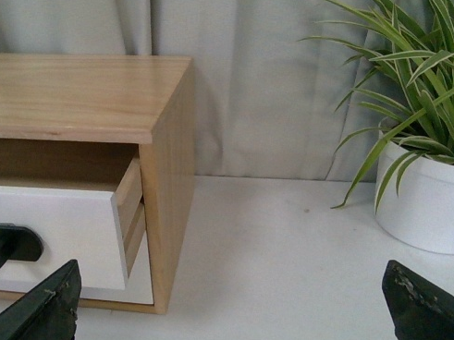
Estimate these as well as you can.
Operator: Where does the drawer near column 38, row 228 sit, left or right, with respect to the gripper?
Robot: left
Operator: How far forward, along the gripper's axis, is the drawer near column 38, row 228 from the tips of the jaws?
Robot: 4.6 inches
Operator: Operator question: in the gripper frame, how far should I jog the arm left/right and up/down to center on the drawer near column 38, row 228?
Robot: 4.3 inches to the left / 2.9 inches down
